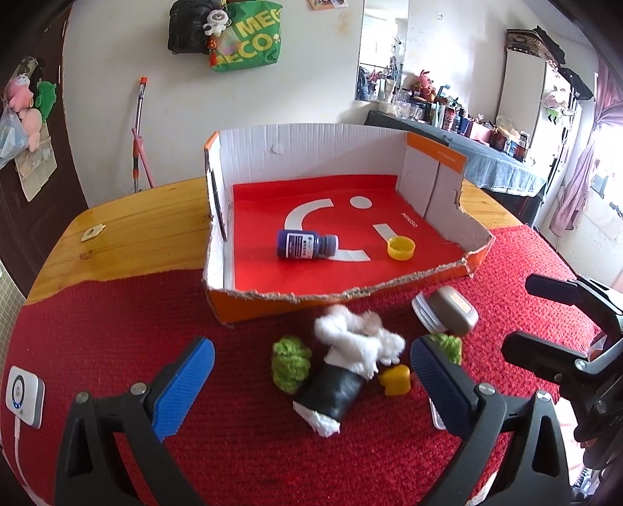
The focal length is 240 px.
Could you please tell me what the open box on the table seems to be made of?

Corrugated cardboard

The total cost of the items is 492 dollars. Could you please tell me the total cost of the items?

The total cost of the items is 492 dollars.

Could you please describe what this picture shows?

Black gripper arms reach over a table partly covered with a red cloth, where an open box holds a dark blue bottle and a yellow cap, with assorted small objects lying in front of it.

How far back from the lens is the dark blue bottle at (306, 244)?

~22.1 cm

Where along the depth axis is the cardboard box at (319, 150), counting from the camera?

~30.6 cm

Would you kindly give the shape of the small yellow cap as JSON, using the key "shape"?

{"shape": "round"}

